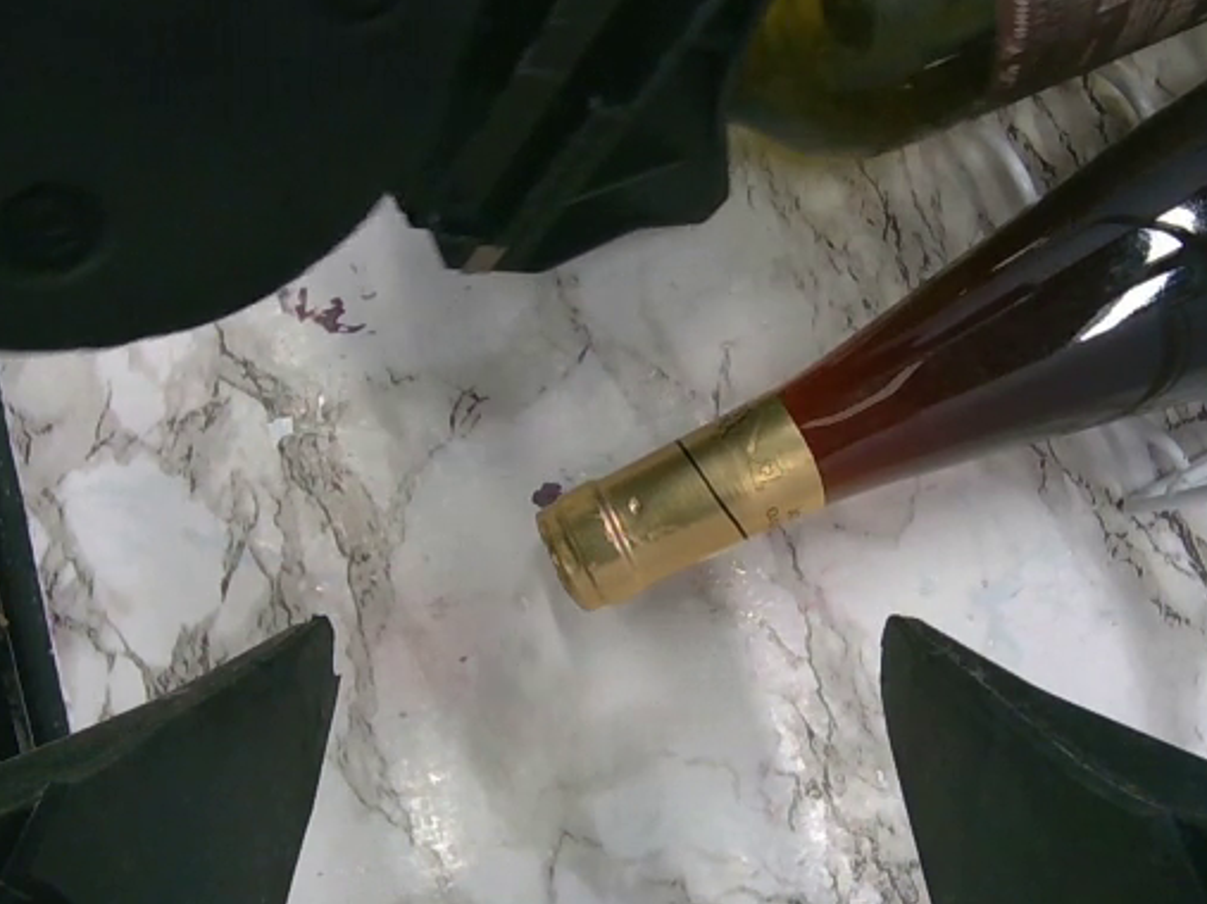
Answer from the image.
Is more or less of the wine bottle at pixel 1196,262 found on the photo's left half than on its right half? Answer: Less
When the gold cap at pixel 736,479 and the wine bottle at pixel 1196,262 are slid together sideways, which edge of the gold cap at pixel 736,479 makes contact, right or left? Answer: Right
